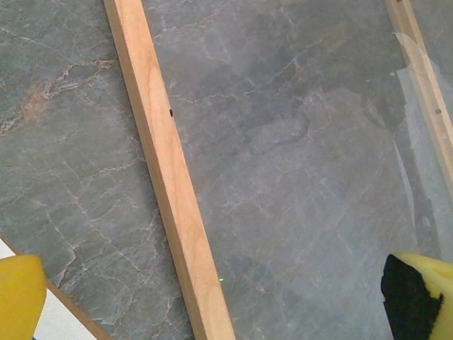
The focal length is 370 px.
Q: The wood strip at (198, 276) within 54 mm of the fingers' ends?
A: No.
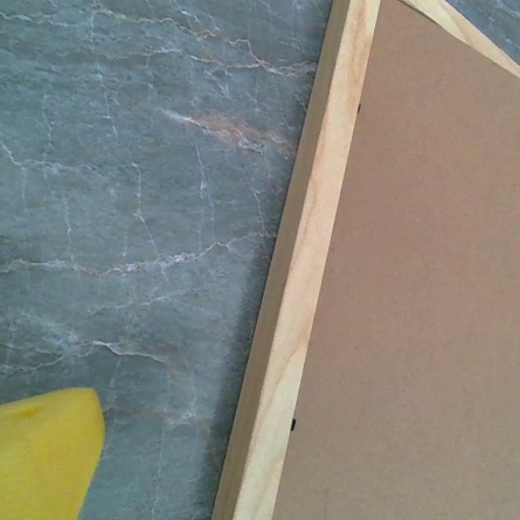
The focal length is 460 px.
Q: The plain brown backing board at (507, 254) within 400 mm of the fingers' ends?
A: Yes.
